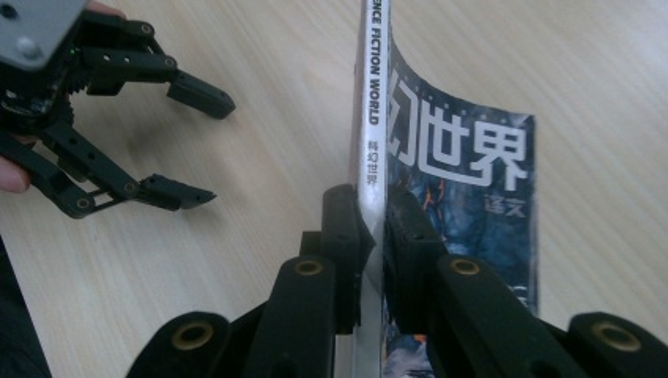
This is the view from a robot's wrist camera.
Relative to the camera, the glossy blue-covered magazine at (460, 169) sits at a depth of 219 millimeters.
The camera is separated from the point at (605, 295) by 202 millimeters.
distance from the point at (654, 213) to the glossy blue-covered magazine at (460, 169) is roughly 121 millimeters
